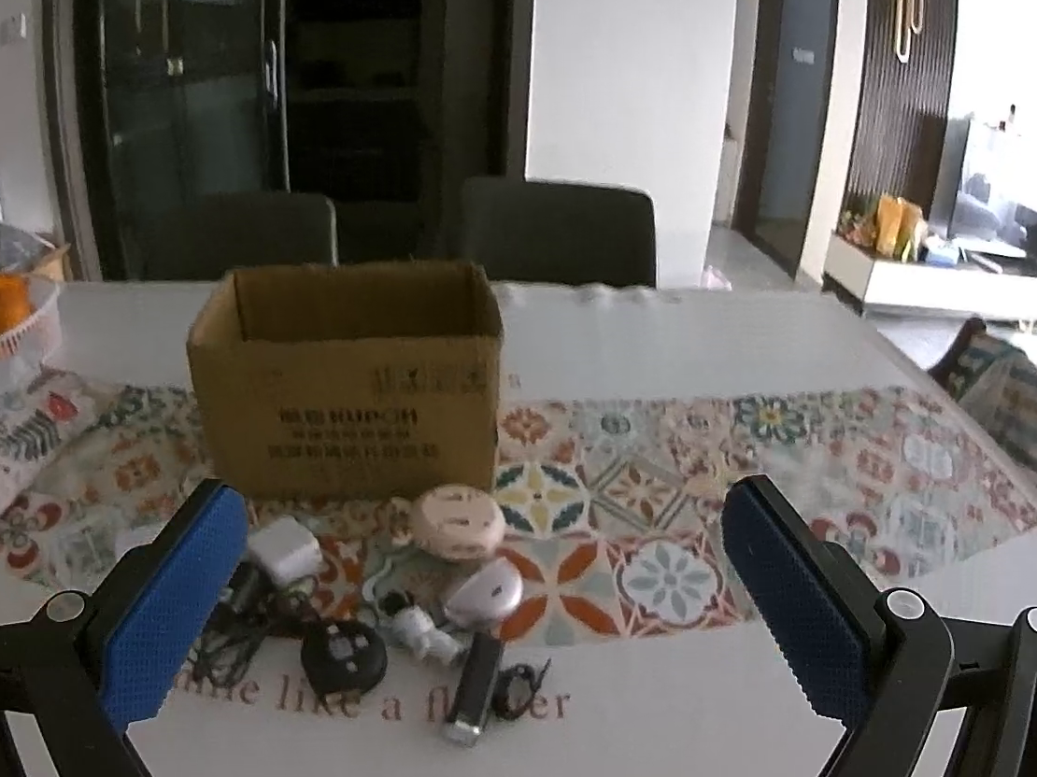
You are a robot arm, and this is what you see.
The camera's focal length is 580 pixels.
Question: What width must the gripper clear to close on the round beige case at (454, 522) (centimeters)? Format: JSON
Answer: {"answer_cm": 7.1}

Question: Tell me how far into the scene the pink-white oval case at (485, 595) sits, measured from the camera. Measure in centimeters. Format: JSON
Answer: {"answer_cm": 34.6}

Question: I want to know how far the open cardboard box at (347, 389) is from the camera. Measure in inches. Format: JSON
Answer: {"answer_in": 15.8}

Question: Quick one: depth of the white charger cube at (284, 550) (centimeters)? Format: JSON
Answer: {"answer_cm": 36.7}

